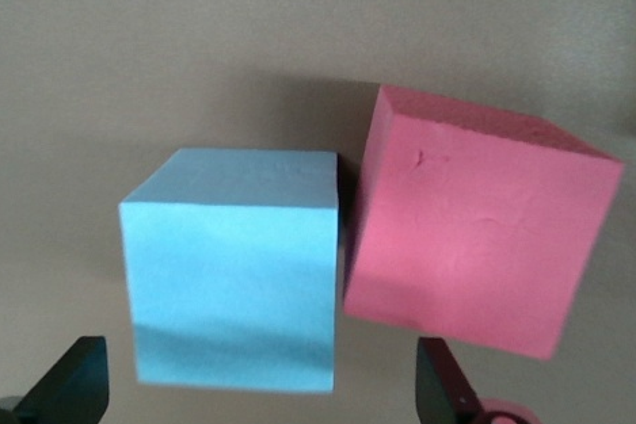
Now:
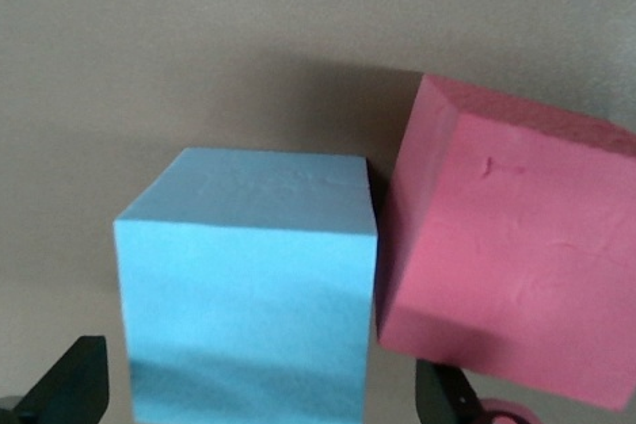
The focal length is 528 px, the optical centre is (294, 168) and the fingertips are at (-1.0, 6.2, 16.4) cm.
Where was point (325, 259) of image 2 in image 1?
[295, 233]
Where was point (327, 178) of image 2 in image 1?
[301, 169]
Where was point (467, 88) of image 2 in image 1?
[412, 94]
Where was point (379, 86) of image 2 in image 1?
[345, 91]
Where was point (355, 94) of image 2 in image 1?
[326, 98]
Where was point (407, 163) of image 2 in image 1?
[367, 157]
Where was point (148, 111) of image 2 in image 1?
[146, 117]
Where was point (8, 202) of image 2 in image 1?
[23, 201]
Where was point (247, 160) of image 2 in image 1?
[233, 156]
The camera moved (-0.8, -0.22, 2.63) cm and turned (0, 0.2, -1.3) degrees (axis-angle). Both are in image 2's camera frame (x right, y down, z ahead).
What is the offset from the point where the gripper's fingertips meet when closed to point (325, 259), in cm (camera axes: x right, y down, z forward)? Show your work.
Same point in image 1: (295, 233)
Lens distortion: small
Corrected for the turn = (295, 233) rotated by (0, -0.2, 1.3) degrees = (292, 233)
Shift in x = 292 - 325 = -33 px
Pixels from centre = 292 - 294 = -2 px
Depth = (focal length * move right - pixels from centre * move ahead) / shift = (528 * (-0.8) - (-2) * 2.63) / (-33) = (-422.4 - (-5.26)) / (-33) = -417.14 / (-33) = 12.6 cm
Right of the camera = (x - centre x) * depth / focal length = (325 - 294) * 12.6 / 528 = 0.7 cm
Down from the camera = (y - centre y) * depth / focal length = (259 - 168) * 12.6 / 528 = 2.2 cm
Offset = (right, down, depth) - fingertips = (0.7, 2.2, 12.6) - (-1.0, 6.2, 16.4) = (1.7, -4.0, -3.8) cm
Is that point where the fingertips would close? no
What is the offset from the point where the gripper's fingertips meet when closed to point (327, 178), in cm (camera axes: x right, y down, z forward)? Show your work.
Same point in image 1: (301, 169)
Lens distortion: small
Corrected for the turn = (301, 169) rotated by (0, -0.2, 1.3) degrees = (299, 169)
Shift in x = 299 - 327 = -28 px
Pixels from centre = 299 - 294 = 5 px
Depth = (focal length * move right - pixels from centre * move ahead) / shift = (528 * (-0.8) - 5 * 2.63) / (-28) = (-422.4 - 13.15) / (-28) = -435.55 / (-28) = 15.6 cm
Right of the camera = (x - centre x) * depth / focal length = (327 - 294) * 15.6 / 528 = 1.0 cm
Down from the camera = (y - centre y) * depth / focal length = (178 - 168) * 15.6 / 528 = 0.3 cm
Offset = (right, down, depth) - fingertips = (1.0, 0.3, 15.6) - (-1.0, 6.2, 16.4) = (2.0, -5.9, -0.8) cm
Is that point where the fingertips would close? no
